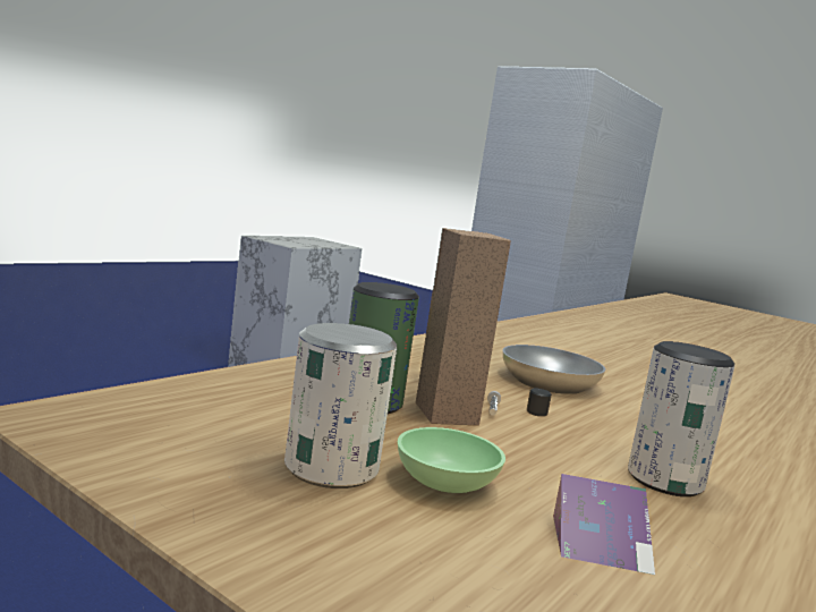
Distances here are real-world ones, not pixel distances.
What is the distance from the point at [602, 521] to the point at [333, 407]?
0.20 metres

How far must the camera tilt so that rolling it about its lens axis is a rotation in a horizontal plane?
79°

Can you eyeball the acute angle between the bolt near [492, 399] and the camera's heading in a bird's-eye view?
7°

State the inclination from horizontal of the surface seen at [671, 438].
90°

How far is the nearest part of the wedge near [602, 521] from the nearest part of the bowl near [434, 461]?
0.04 metres

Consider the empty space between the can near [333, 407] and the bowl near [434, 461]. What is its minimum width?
0.01 metres

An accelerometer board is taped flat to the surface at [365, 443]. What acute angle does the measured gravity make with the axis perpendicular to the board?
90°

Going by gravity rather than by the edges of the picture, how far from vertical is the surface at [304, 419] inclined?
0°

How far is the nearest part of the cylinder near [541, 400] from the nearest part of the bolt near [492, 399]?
0.03 metres

